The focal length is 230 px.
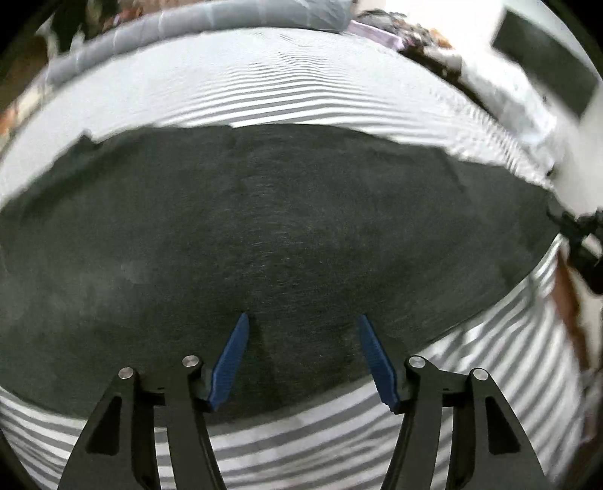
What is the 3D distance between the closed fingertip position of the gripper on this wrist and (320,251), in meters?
0.038

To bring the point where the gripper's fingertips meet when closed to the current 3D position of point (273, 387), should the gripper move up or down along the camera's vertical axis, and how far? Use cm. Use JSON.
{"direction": "down", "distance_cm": 3.6}

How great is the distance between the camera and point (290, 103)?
0.211 metres

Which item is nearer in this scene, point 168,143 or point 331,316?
point 331,316

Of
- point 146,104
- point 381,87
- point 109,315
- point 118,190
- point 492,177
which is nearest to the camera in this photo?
point 109,315

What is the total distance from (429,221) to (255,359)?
0.159 m

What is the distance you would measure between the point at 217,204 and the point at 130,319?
3.48 inches

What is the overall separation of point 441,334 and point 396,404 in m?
0.101

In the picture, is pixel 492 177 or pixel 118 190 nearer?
pixel 118 190

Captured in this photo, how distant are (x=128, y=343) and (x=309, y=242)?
123mm

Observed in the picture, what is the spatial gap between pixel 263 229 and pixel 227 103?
0.549 feet

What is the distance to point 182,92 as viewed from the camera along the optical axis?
0.211m

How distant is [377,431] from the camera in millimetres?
103

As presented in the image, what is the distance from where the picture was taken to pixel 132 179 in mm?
132

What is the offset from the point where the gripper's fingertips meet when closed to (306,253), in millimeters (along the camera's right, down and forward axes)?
(2, -35, 6)

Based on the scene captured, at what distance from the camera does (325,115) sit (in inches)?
8.18

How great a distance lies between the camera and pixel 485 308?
0.478ft

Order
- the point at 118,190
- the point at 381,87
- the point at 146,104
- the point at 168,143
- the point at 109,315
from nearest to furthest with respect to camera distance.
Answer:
the point at 109,315 → the point at 118,190 → the point at 168,143 → the point at 146,104 → the point at 381,87

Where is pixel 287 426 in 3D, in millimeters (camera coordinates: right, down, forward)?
(-8, 94, 101)

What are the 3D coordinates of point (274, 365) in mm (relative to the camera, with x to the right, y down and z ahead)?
(-14, 58, 110)

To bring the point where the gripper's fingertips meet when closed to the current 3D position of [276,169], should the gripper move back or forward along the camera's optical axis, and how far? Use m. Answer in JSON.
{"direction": "forward", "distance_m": 0.028}

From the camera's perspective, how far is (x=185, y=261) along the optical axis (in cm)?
11.9

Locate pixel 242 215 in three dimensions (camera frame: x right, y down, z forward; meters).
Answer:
(-0.037, -0.023, 0.138)

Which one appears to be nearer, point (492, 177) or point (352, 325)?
point (352, 325)

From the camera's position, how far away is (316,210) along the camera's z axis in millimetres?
149

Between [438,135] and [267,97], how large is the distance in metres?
0.227

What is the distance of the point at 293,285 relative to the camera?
0.128 metres
